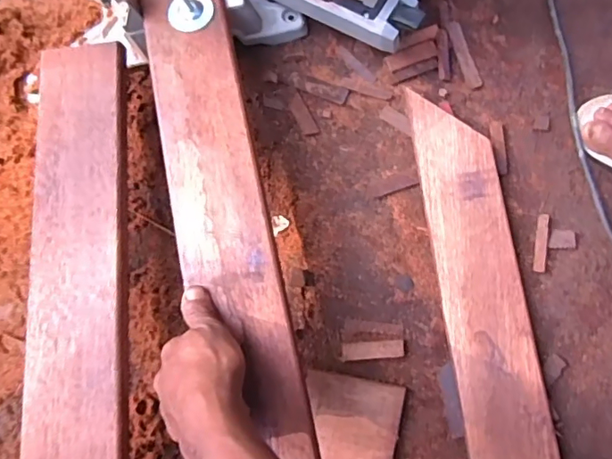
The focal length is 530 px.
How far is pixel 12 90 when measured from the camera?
27.66 inches

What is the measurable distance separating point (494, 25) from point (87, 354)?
57.7 centimetres

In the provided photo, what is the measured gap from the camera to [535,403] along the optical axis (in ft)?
1.704

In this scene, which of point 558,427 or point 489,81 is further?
point 489,81

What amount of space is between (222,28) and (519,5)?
369mm

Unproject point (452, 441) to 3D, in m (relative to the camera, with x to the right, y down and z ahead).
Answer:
(0.155, 0.219, 0.555)

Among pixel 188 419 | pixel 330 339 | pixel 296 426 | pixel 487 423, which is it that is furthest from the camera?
pixel 330 339

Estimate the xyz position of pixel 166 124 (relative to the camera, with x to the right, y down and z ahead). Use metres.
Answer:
(-0.139, -0.110, 0.559)

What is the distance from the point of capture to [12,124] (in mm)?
695

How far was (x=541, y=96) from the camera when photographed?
0.590 m

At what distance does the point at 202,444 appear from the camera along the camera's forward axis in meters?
0.384

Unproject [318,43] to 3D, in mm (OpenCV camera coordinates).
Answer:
(18, -237, 649)

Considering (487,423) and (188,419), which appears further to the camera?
(487,423)

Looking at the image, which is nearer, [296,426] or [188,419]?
[188,419]

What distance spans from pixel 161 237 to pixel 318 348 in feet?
0.727

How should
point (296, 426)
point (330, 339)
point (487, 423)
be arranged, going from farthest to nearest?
point (330, 339) → point (487, 423) → point (296, 426)

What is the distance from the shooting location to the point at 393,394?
21.81 inches

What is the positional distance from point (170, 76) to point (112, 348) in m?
0.273

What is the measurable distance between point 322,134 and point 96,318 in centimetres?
30.3

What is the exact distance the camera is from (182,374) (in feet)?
1.447

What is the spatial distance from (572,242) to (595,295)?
0.060 m

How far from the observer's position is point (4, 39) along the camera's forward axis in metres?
0.699

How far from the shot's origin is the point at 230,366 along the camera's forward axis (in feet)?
1.419
